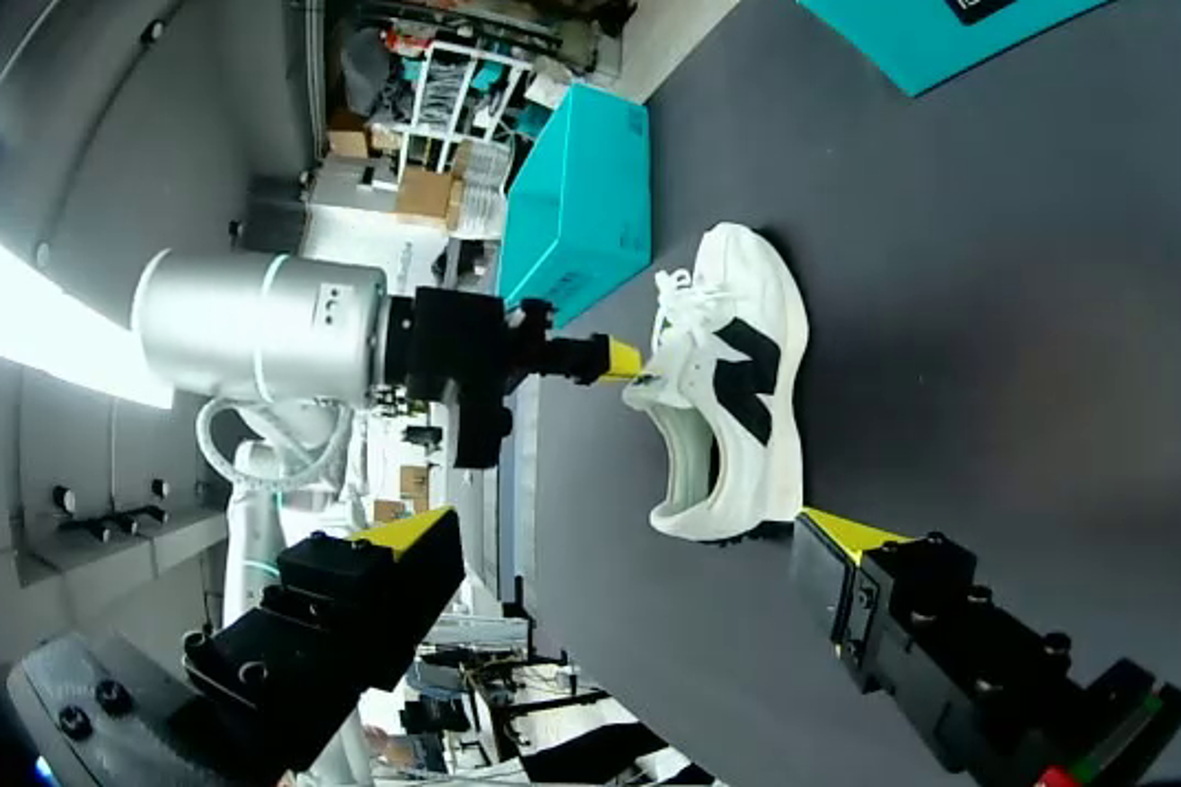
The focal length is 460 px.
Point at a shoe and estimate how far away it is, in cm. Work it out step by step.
Pixel: (733, 322)
Edge pixels: (634, 380), (793, 384)
Size in the image = sqrt((793 - 634)^2 + (384 - 380)^2) = 159 px
True size ≈ 13.3 cm
Distance from the camera = focal length * true size / size in the image = 460 * 13.3 / 159 = 38.5 cm
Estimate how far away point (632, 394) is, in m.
0.36
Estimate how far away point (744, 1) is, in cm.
49.3
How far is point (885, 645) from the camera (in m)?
0.06
